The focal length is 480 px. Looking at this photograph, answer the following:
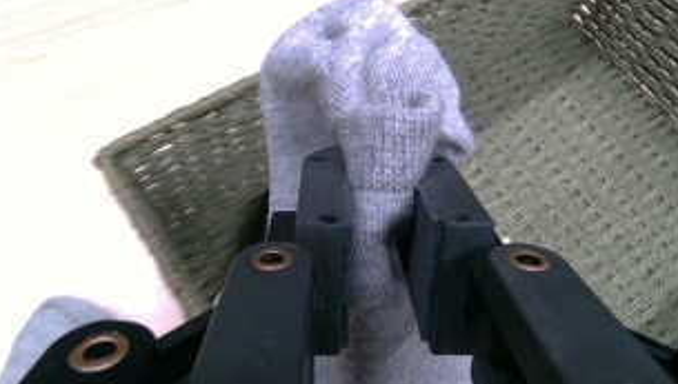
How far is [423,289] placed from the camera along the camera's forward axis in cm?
8.9

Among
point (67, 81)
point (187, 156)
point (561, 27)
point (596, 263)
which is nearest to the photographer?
point (187, 156)

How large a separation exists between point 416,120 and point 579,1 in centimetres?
37.1

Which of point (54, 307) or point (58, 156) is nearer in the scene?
point (54, 307)

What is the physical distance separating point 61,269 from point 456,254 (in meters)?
0.288

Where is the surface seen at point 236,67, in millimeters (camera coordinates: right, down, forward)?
(-79, -96, 371)

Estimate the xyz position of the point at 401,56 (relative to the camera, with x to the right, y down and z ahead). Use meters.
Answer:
(0.013, -0.029, 0.102)

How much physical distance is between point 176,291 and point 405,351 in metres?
0.109

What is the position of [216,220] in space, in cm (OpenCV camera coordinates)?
(-7.8, 1.8, 30.8)

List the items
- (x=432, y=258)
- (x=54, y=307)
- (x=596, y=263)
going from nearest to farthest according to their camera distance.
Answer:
(x=432, y=258) < (x=54, y=307) < (x=596, y=263)

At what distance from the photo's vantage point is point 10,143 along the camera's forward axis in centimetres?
32.8

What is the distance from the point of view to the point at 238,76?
1.207 ft

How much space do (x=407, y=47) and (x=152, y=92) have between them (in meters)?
0.296

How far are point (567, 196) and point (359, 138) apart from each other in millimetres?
292

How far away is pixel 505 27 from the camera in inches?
13.65

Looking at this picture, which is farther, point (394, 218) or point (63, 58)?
point (63, 58)

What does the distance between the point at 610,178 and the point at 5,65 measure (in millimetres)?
452

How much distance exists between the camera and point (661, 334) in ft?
1.000

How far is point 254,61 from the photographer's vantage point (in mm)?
375

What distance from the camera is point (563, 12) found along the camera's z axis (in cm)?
38.8

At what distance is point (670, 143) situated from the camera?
367mm

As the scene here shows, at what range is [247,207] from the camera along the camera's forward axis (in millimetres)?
314

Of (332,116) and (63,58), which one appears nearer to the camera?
(332,116)
